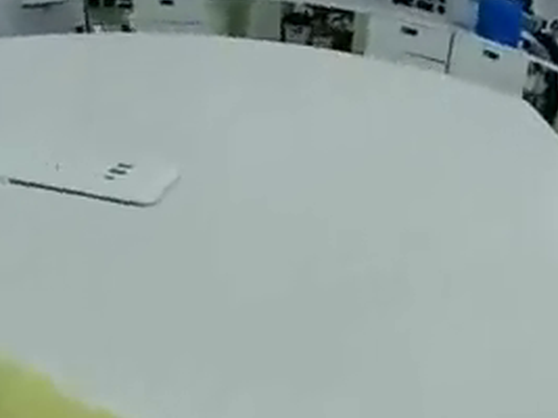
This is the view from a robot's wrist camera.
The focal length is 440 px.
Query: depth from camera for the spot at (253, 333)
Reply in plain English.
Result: The spot at (253, 333) appears at a camera distance of 19.7 cm.
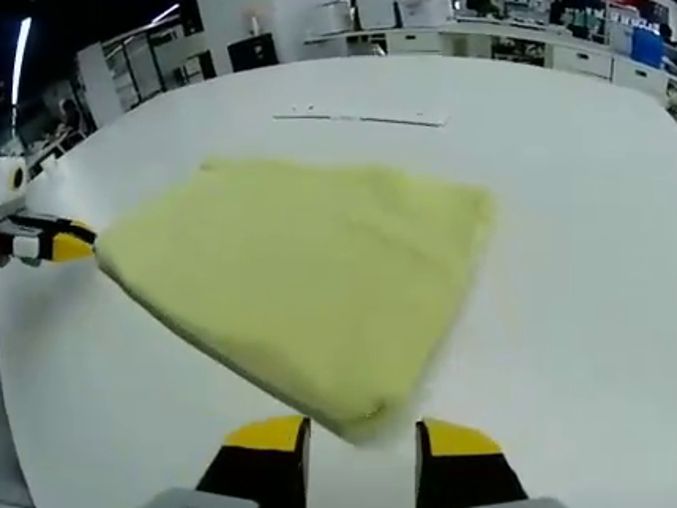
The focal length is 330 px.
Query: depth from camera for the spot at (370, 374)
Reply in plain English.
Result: The spot at (370, 374) appears at a camera distance of 16.5 cm.
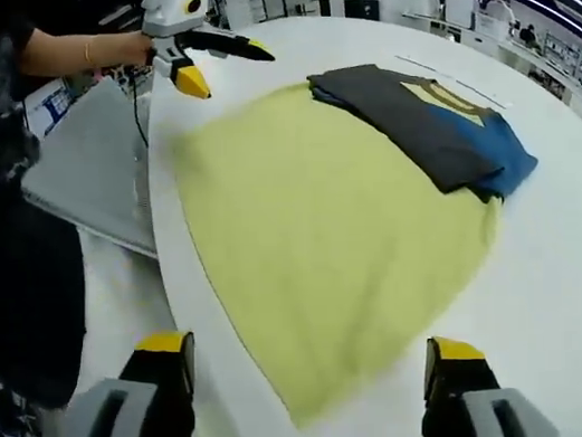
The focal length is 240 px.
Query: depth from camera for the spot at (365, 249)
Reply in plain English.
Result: The spot at (365, 249) appears at a camera distance of 16.3 cm.
